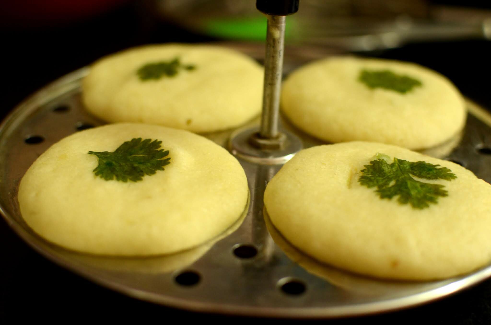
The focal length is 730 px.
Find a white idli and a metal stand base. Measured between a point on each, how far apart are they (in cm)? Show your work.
White idli: pixel (132, 204), depth: about 23.7 cm
Metal stand base: pixel (264, 147), depth: about 28.3 cm
Gap in the image plane: about 4.8 cm
Depth gap = 28.3 - 23.7 = 4.6 cm
Total distance = sqrt(gap in the image plane^2 + depth gap^2) = sqrt(4.8^2 + 4.6^2) = 6.6 cm
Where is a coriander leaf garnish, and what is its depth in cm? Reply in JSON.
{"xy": [404, 180], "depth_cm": 24.5}
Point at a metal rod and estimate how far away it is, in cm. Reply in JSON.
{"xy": [273, 76], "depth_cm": 27.0}
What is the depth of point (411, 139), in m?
0.287
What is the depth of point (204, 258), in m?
0.232
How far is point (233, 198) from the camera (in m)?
0.248
